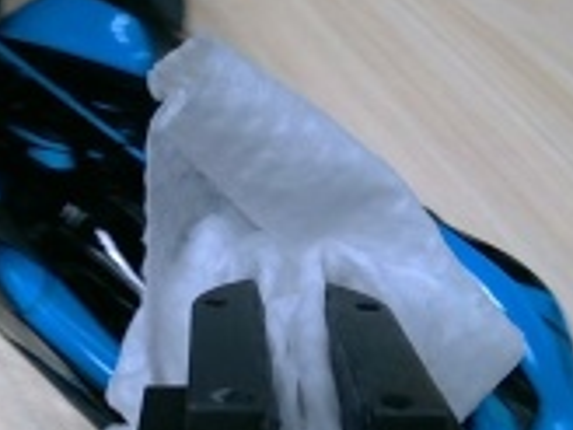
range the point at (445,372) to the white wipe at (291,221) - 0.032 m
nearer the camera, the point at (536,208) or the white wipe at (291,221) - The white wipe at (291,221)
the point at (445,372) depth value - 0.103 m
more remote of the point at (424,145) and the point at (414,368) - The point at (424,145)
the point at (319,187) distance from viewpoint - 0.115 m
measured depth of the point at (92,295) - 0.113 m
